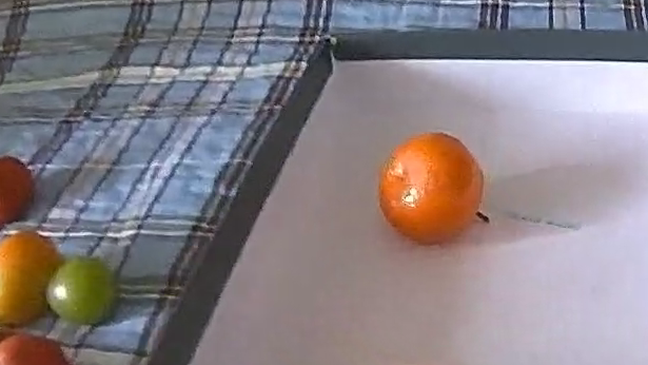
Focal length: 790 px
**Question:** Suppose a fan blew on the large orange near (433, 177) from the side that faces away from the centre of the picture. Which way would it get pushed, right or left?
**Answer:** left

**Question:** If the gripper were directly over the large orange near (433, 177) but should be over the red fruit near (0, 187), which way should it shift to correct the error, left or right?
**Answer:** left

